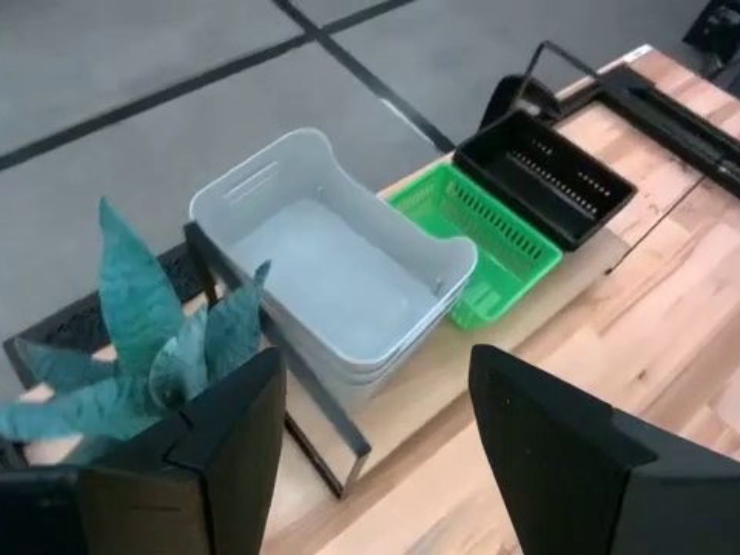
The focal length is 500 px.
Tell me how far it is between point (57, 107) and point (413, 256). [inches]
~77.0 inches.
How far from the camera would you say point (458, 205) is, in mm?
~541 millimetres.
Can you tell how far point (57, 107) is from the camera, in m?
~1.815 metres.
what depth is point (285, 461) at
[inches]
~17.5 inches.
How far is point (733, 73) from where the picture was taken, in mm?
~1965 millimetres.
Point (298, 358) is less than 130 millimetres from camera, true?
No.
